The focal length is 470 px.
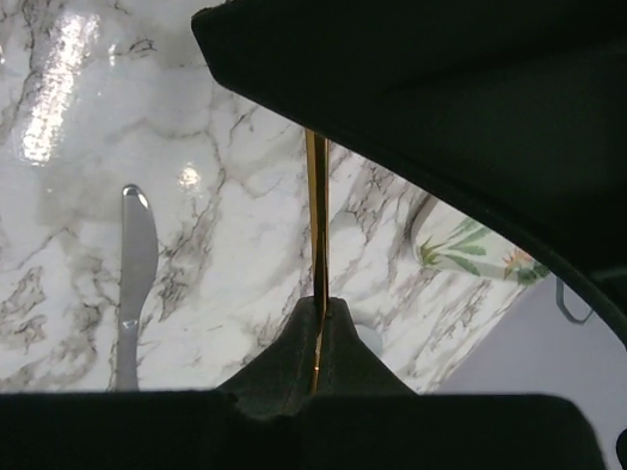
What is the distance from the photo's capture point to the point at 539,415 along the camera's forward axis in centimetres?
3.1

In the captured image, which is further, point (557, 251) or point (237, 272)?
point (237, 272)

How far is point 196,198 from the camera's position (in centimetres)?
31.3

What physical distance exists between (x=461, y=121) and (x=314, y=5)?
0.106 feet

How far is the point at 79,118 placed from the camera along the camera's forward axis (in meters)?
0.251

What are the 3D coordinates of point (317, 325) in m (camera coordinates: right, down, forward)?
(0.001, 0.022, 0.116)

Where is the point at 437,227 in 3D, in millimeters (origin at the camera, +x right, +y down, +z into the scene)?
(120, -7, 445)

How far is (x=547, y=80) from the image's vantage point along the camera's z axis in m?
0.075

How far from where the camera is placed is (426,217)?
428mm

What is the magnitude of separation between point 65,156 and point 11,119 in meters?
0.030

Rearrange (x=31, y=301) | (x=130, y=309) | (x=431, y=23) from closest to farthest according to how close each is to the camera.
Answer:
1. (x=431, y=23)
2. (x=31, y=301)
3. (x=130, y=309)

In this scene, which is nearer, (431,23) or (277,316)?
(431,23)

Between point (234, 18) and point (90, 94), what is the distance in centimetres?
19.2

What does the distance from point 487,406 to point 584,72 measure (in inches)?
2.51

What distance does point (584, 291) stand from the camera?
0.278 ft

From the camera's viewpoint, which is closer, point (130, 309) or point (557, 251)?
point (557, 251)

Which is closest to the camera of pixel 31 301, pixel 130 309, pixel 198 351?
pixel 31 301

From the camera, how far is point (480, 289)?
58.1 cm

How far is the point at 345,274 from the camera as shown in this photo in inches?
17.05

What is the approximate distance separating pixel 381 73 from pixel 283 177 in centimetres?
25.2

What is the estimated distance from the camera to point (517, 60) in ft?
0.247

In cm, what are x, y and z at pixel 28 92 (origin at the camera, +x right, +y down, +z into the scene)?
(-13.7, -6.8, 23.4)

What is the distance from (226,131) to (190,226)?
7.1cm
